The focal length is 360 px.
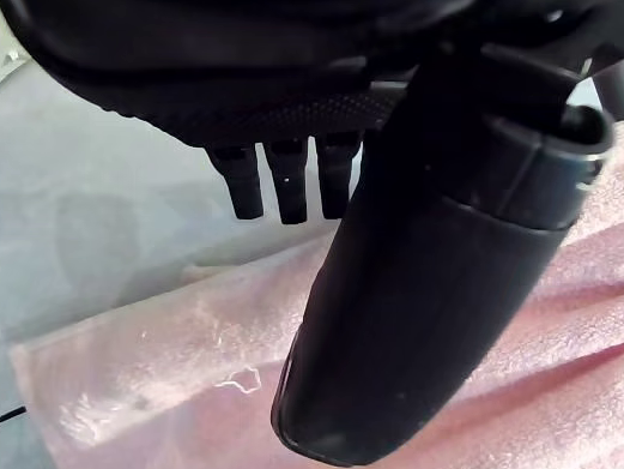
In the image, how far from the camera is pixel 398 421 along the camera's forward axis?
0.074 metres

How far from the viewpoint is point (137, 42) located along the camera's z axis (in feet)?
0.183

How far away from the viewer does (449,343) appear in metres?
0.063

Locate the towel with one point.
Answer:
[597,335]

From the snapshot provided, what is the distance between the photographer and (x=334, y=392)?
0.070 m

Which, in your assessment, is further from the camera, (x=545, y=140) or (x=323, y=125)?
(x=323, y=125)

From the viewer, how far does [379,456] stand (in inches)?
3.34

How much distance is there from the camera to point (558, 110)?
48 millimetres

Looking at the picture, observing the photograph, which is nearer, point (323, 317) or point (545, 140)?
point (545, 140)

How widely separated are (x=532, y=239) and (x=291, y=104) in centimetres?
4.6

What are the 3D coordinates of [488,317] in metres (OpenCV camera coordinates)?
(0.030, 0.014, 0.062)

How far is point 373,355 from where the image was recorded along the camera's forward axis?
6.5 cm

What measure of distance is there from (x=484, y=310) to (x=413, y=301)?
0.012 m

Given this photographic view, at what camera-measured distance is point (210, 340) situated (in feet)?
0.653

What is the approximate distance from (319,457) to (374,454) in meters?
0.013

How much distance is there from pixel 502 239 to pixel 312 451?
2.51 inches

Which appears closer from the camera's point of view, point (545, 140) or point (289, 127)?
point (545, 140)

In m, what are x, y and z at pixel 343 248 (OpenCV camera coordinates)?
(0.006, 0.003, 0.068)
